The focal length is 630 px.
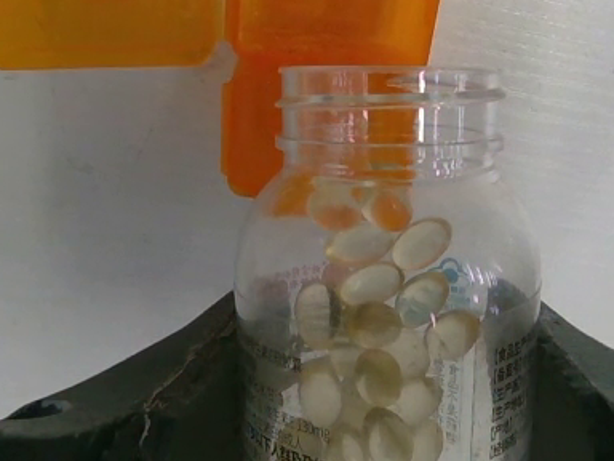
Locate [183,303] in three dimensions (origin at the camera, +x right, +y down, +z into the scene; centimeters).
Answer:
(-3.5, 2.1, 18.5)

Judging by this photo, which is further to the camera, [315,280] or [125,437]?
[315,280]

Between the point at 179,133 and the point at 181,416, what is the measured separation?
88 mm

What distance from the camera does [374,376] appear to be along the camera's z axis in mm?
92

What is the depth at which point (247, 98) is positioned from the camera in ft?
0.415

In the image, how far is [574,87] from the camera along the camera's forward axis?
0.480 ft

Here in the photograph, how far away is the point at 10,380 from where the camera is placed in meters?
0.202

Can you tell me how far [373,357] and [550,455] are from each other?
31 millimetres

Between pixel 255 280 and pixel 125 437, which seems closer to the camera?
pixel 125 437

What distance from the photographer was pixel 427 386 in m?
0.092

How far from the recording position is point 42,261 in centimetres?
17.7

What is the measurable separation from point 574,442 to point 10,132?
13.9cm

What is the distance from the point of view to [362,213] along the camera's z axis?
0.310 feet

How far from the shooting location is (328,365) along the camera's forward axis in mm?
94

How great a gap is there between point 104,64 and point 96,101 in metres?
0.038

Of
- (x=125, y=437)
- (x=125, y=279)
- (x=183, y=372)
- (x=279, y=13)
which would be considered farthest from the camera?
(x=125, y=279)

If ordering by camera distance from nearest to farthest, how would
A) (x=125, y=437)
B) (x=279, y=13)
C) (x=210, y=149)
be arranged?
1. (x=125, y=437)
2. (x=279, y=13)
3. (x=210, y=149)

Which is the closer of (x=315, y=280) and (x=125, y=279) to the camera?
(x=315, y=280)

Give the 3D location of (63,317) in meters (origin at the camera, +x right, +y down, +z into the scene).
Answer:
(-0.068, 0.025, 0.188)

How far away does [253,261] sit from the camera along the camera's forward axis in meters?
0.105

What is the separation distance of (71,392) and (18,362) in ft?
0.419

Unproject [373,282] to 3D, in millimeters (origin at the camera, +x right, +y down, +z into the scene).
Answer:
(10, 8, 92)

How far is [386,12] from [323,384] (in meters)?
0.069
